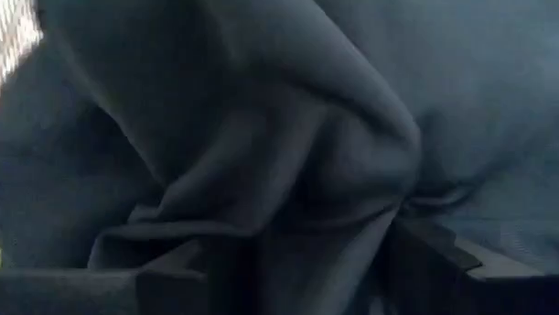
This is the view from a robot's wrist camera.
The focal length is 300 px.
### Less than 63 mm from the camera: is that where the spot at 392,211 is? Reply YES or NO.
NO

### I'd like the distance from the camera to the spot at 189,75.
About 88 mm

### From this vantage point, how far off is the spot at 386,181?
About 85 mm

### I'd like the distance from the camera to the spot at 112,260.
About 88 mm

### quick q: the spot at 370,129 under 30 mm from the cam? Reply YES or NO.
NO

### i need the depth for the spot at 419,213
About 94 mm

